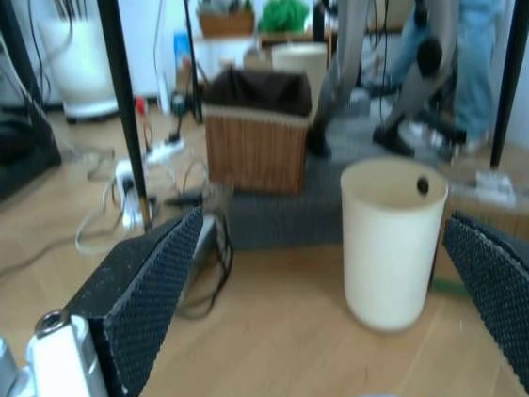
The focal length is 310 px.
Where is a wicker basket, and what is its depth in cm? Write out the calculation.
Pixel: (256, 148)
Endpoints: (207, 145), (304, 155)
Span in pixels = √((304 - 207)² + (155 - 145)²) = 98 px
Real span ≈ 29.0 cm
Depth = focal length × real span / span in pixels = 310 × 29.0 / 98 = 91.7 cm
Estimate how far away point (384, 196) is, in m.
0.77
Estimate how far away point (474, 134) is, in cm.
134.0
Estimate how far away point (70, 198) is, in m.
1.28
